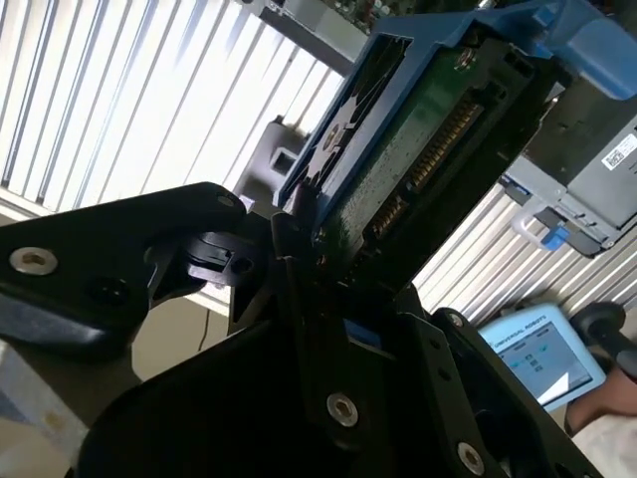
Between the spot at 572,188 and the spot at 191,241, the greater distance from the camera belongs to the spot at 572,188.
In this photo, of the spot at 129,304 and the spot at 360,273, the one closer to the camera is the spot at 129,304.
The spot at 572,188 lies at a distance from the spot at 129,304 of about 33.0cm.
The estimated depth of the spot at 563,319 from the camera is 53.0cm.
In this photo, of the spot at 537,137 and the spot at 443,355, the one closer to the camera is the spot at 443,355.
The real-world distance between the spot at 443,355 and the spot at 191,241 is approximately 6.9cm.
